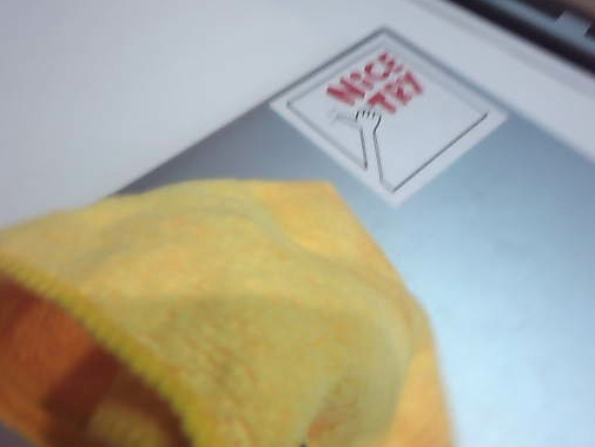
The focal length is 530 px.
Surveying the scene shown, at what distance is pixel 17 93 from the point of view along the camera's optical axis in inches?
12.22

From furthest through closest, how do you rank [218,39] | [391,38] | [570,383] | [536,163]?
1. [218,39]
2. [391,38]
3. [536,163]
4. [570,383]

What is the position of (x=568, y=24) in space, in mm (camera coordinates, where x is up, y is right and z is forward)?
(134, 182, 356)

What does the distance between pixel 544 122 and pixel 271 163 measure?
0.536ft

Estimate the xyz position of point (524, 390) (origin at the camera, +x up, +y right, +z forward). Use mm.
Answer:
(-63, 85, 199)

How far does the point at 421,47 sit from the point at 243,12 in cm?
11.8

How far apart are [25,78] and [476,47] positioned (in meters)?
0.274

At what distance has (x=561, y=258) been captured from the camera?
0.231 metres

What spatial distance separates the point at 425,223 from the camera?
0.241 metres

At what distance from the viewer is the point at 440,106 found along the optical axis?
28.2cm

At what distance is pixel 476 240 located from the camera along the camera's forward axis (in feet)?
0.775

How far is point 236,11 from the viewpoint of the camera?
0.354m

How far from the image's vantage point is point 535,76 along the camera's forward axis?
325 millimetres

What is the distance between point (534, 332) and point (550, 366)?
0.014 metres

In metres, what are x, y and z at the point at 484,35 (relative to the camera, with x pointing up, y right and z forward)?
(0.122, 0.122, 0.346)

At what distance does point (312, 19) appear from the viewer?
35.1cm

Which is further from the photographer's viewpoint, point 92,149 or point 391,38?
point 391,38

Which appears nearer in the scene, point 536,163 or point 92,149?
point 536,163

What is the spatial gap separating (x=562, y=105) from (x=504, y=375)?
18.5 centimetres

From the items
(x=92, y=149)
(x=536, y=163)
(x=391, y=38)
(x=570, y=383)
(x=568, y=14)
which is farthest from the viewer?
(x=568, y=14)

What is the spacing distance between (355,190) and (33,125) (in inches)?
7.11

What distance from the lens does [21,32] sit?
33.9 centimetres

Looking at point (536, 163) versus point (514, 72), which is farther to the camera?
point (514, 72)
